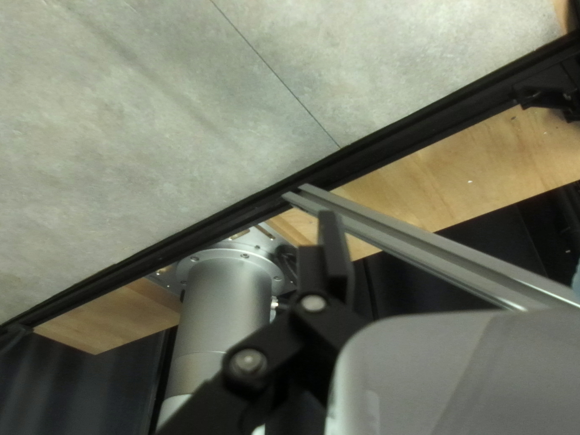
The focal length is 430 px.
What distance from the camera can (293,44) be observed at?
28.4cm

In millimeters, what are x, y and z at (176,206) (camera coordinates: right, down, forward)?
(-109, -11, 414)

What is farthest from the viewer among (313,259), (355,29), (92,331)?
(92,331)

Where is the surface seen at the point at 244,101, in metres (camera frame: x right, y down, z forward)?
(-0.034, -0.086, 0.320)

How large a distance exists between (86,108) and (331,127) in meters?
0.19

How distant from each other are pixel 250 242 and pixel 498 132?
0.829 feet

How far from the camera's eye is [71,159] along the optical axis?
37.0 cm

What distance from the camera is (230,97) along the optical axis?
0.32 meters

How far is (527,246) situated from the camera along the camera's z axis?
24.43 inches

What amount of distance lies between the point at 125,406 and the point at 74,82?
25.28 inches

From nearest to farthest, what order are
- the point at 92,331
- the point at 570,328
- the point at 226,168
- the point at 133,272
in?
the point at 570,328 → the point at 226,168 → the point at 133,272 → the point at 92,331

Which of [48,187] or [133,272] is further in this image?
[133,272]

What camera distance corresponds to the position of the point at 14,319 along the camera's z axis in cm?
60.7

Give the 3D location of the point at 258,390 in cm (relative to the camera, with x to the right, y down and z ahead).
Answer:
(-0.7, 4.0, 10.1)

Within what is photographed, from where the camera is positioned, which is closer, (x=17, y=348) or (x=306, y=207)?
(x=306, y=207)

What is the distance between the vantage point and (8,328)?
0.60 metres

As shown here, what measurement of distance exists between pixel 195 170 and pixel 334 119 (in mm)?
129

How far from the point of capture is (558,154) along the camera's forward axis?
0.36 meters

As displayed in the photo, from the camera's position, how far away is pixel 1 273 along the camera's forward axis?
1.701ft

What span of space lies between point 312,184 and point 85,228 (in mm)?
250

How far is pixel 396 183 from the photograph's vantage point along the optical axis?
389 mm

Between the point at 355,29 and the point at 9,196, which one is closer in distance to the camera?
the point at 355,29

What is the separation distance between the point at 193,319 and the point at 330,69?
0.27 metres
